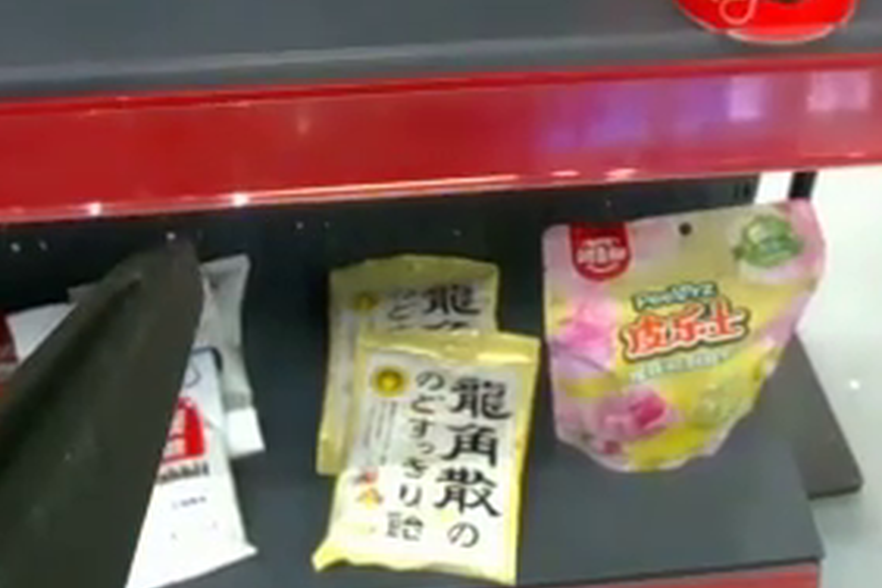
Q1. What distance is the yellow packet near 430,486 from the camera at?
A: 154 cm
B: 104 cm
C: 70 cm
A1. C

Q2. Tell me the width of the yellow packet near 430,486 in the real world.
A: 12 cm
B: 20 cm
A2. A

